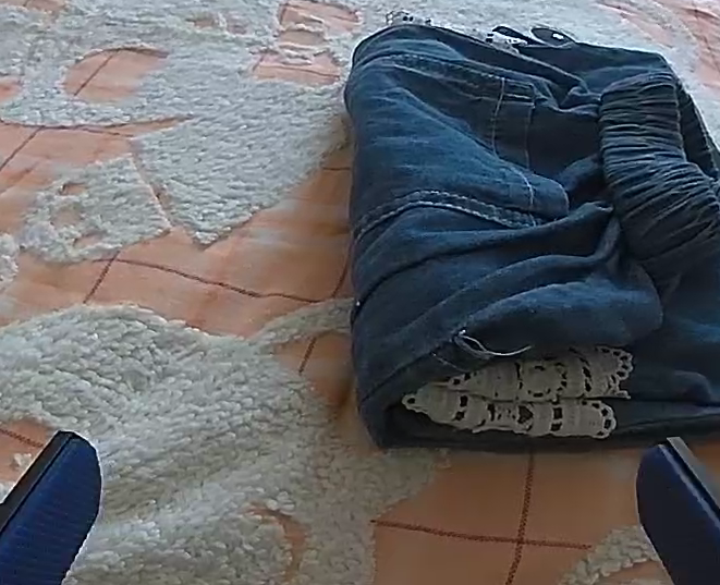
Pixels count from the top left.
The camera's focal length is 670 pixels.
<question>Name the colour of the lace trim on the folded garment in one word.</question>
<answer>White</answer>
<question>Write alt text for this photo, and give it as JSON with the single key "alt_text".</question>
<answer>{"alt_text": "A folded blue denim garment with lace trim lying on an orange cover with fluffy white patterns, with two gripper tips at the lower edges."}</answer>
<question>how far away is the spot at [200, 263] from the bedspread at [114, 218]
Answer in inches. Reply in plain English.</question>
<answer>Measured point to point, the bedspread at [114, 218] and the spot at [200, 263] are 1.7 in apart.</answer>
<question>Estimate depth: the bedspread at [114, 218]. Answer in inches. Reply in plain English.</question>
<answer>The bedspread at [114, 218] sits 9.6 in from the camera.</answer>
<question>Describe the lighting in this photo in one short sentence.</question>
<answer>The lighting is soft and rather dim, with the near side of the folded garment in shadow.</answer>
